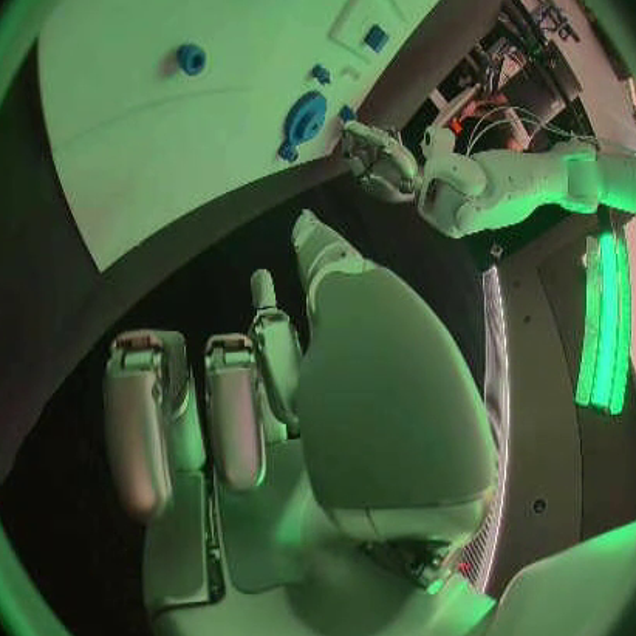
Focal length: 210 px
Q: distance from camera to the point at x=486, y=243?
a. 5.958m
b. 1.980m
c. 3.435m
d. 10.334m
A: b
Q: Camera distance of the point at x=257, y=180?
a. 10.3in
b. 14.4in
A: a
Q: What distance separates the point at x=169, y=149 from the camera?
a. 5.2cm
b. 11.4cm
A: b
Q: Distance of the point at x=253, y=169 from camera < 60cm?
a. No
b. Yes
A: b
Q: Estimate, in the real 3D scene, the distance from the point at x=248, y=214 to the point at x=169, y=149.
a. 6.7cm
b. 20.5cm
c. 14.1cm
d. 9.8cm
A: b
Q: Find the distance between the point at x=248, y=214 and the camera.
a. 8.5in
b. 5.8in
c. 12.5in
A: c
